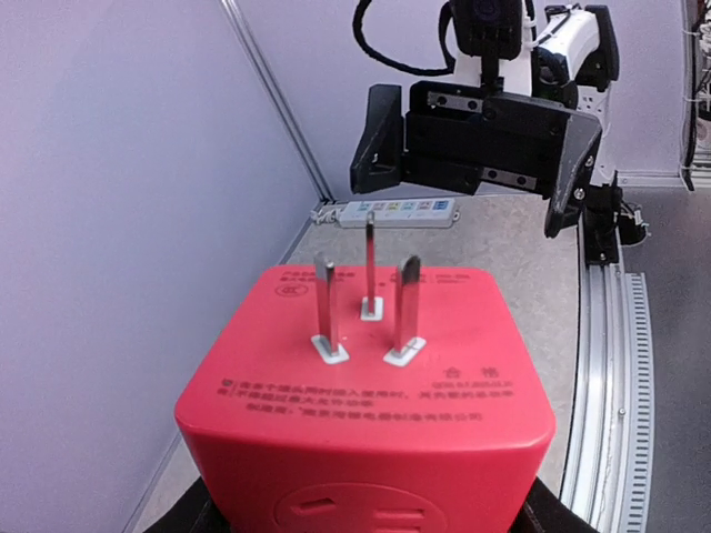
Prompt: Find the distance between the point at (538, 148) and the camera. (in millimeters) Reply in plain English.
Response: Depth: 201 mm.

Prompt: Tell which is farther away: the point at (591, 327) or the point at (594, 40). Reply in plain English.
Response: The point at (591, 327) sits farther back.

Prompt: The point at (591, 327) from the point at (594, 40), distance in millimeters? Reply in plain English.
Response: They're about 446 mm apart.

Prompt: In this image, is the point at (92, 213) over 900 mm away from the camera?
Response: No.

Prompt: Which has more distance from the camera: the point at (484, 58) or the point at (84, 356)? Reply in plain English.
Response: The point at (84, 356) is farther.

